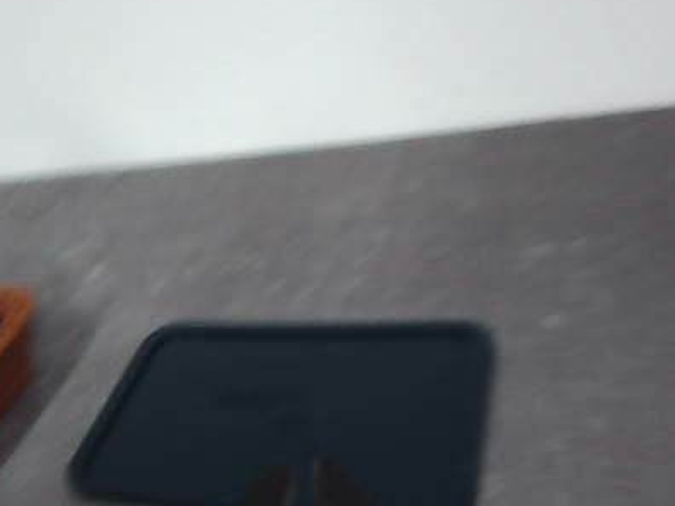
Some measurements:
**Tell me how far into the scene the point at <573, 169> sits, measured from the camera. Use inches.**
The point at <573, 169> sits about 25.5 in away.

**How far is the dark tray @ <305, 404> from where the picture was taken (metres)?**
Roughly 0.497 m from the viewpoint.

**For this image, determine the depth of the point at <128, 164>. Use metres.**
0.872 m, roughly.

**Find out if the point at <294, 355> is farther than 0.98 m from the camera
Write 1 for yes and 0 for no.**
0

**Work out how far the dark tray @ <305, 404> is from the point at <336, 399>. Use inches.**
They're about 0.8 in apart.

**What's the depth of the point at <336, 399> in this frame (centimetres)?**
Depth: 49.5 cm.

